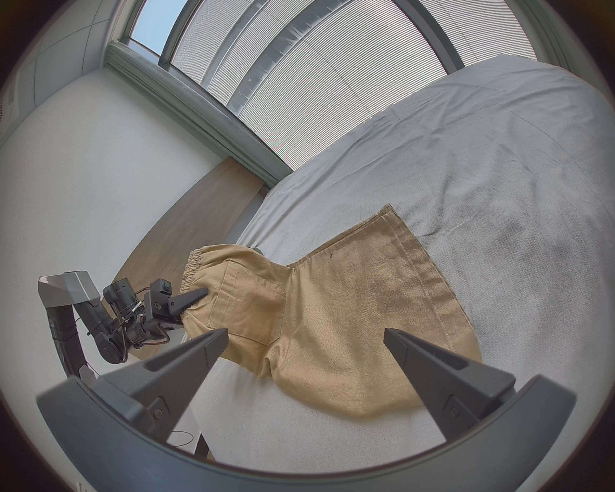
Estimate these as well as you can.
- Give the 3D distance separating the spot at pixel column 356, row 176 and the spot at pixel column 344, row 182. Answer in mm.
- ~41 mm
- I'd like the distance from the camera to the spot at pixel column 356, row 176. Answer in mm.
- Estimated at 438 mm.
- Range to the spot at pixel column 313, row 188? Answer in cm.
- It's about 62.4 cm away.
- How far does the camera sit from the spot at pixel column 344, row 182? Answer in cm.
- About 46.5 cm from the camera.
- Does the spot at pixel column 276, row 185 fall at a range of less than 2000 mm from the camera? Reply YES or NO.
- YES
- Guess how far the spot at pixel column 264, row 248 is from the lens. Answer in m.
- Roughly 0.617 m.
